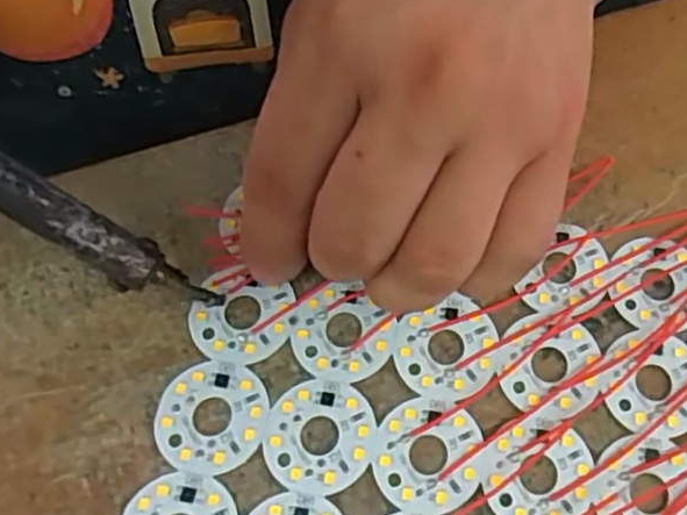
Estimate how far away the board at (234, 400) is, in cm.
21.0
